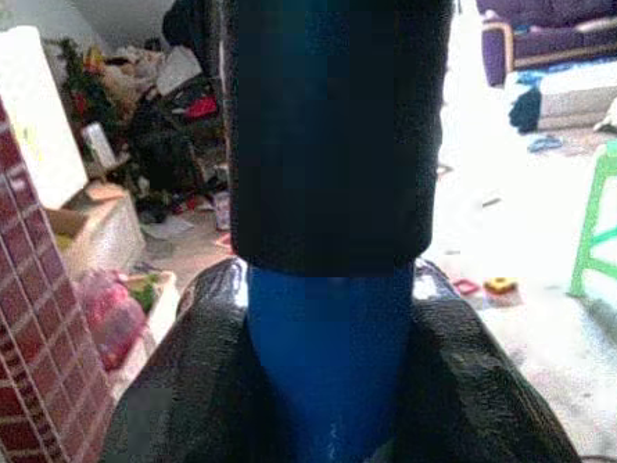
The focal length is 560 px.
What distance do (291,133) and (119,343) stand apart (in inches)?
38.99

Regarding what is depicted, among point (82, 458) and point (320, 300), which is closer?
point (320, 300)

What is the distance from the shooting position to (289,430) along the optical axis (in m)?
0.066

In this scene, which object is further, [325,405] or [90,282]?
[90,282]

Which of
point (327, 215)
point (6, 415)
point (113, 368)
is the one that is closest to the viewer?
point (327, 215)

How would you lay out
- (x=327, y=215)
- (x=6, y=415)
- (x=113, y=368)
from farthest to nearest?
(x=113, y=368) → (x=6, y=415) → (x=327, y=215)

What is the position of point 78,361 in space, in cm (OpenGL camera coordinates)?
(-30.1, -17.0, -71.1)

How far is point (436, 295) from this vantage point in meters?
0.076

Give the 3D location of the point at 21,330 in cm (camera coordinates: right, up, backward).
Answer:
(-31.6, -10.9, -59.4)

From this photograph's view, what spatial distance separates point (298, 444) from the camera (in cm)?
6.7

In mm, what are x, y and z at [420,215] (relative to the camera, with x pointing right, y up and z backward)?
(12, 2, -61)

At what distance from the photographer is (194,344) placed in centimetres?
6.1

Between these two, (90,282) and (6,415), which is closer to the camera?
(6,415)

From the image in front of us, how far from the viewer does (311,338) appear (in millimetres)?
63

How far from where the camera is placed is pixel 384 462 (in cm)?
7.2

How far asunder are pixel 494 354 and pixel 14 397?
25.38 inches

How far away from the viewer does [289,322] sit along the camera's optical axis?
6.3cm

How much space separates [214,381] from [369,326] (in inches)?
0.72

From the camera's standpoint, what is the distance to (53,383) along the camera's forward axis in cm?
64.1

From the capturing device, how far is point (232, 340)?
0.208 feet

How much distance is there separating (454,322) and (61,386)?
693 mm
